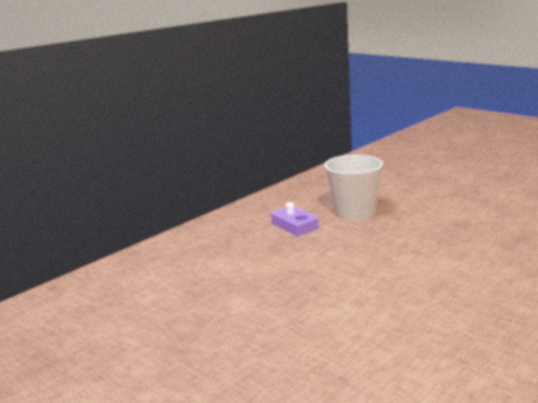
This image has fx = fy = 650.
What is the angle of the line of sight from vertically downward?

68 deg.

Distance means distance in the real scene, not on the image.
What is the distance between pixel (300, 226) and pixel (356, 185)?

10 cm.

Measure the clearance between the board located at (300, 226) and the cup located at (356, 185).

5 cm.

